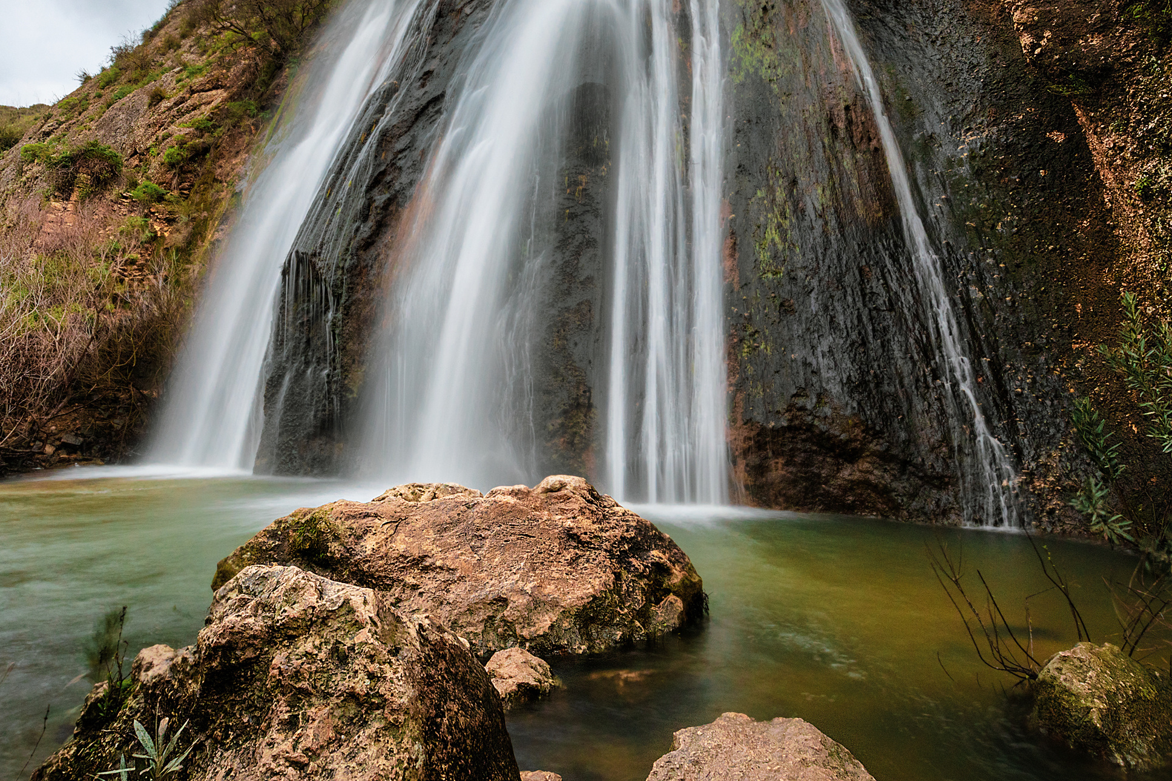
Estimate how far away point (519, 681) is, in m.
3.297
